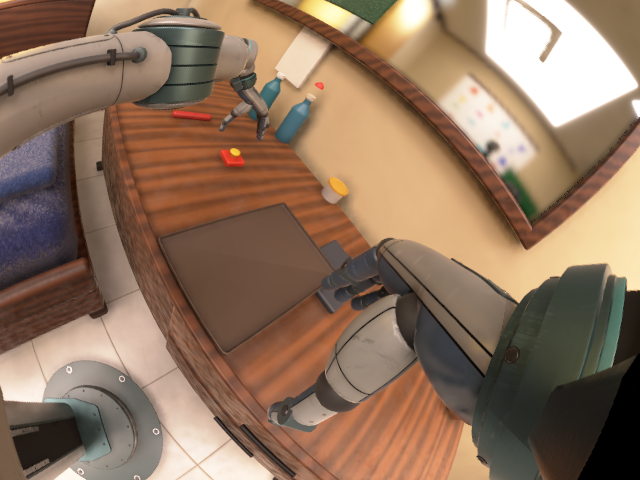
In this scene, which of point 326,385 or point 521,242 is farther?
point 521,242

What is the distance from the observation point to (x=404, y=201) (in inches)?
27.52

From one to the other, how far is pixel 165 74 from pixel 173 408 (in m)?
1.121

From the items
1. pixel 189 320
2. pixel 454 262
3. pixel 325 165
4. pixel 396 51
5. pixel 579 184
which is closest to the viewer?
pixel 454 262

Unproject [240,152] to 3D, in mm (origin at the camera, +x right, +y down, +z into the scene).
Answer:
(-229, -252, 638)

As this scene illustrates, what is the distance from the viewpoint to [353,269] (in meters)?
0.155

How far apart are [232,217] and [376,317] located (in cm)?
43.8

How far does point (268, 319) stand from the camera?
390 millimetres

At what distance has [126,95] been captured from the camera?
0.386 ft

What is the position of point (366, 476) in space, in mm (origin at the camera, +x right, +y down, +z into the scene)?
(90, 458, 301)

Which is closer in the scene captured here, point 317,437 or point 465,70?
point 317,437

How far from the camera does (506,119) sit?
0.428 metres

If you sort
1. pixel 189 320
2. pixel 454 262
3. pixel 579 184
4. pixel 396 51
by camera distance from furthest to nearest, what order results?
pixel 396 51
pixel 579 184
pixel 189 320
pixel 454 262

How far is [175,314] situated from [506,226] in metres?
0.843

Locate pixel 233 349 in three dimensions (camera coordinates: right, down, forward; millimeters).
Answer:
(-127, 161, 315)

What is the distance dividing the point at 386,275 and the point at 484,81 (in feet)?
2.179

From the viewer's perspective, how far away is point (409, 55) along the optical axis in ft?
1.672

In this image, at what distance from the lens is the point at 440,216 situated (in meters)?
0.647

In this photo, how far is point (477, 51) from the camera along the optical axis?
1.314ft

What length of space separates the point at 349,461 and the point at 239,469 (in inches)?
31.77

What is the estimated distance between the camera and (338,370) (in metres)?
0.082

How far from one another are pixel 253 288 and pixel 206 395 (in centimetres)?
43.5

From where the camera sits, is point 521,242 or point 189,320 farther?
point 521,242
